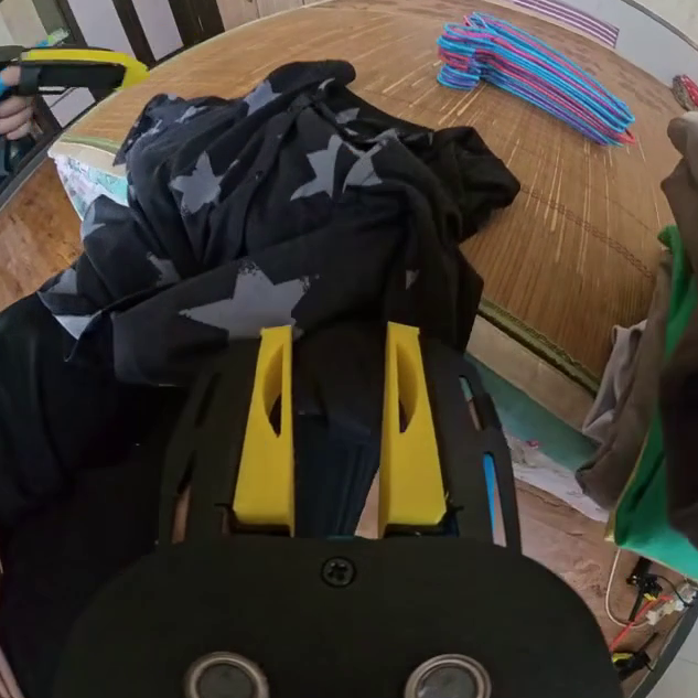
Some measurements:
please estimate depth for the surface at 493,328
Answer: 0.366 m
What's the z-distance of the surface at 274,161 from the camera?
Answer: 0.401 m
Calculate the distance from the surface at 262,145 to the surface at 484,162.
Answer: 0.355 m
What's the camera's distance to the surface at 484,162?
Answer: 0.406 m
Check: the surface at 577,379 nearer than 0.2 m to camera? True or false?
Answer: false
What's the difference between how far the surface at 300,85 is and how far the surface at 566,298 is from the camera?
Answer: 0.106 m
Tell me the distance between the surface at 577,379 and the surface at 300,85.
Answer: 0.725 m
